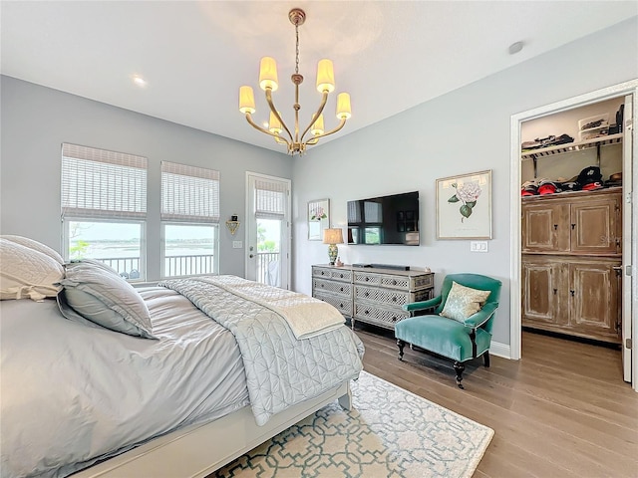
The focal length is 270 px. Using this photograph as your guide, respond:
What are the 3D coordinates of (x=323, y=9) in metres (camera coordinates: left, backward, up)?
(-0.03, -1.99, 1.69)

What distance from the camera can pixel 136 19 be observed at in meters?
2.11

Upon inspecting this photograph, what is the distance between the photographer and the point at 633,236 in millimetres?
2168

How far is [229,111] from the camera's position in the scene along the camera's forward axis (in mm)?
3604

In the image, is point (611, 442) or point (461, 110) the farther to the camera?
point (461, 110)

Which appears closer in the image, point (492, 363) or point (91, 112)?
point (492, 363)

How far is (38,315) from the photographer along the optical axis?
3.50ft

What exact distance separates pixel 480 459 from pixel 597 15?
3.29 m

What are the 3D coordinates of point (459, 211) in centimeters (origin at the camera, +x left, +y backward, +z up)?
(-162, -313, 32)

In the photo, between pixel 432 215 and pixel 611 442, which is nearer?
pixel 611 442

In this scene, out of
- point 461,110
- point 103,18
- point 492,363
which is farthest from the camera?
point 461,110

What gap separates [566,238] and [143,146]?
564 cm

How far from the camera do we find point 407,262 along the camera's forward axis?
368 cm

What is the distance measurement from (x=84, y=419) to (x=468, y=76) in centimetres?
390

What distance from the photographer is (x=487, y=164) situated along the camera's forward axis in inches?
115

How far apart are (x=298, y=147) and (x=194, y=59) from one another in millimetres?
1373

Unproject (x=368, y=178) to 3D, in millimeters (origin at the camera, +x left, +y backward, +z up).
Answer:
(-751, -4125, 918)

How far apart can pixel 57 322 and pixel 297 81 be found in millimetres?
2168

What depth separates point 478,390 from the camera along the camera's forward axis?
219 centimetres

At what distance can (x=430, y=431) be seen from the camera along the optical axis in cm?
173

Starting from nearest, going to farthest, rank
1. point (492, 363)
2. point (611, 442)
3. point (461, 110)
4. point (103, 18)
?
point (611, 442) → point (103, 18) → point (492, 363) → point (461, 110)

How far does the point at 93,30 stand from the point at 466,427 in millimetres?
4076

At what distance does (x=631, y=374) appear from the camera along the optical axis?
2.22m
